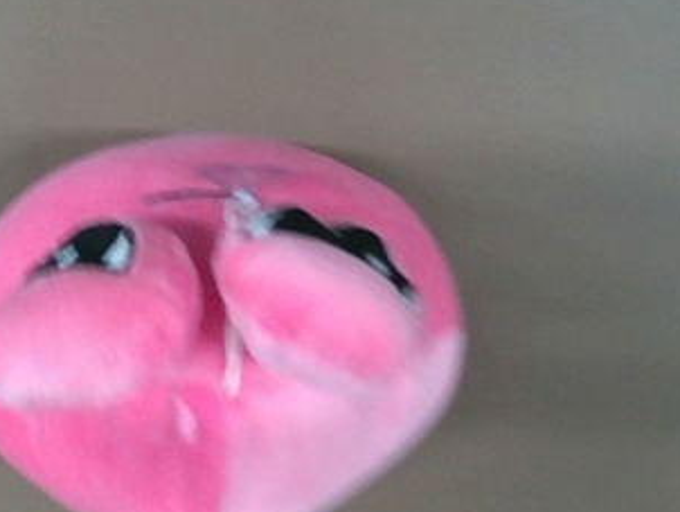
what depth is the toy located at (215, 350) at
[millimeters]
237

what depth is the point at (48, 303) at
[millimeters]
193

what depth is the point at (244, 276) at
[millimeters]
209

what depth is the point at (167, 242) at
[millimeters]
217

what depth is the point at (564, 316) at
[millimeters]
406

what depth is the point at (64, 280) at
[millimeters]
198

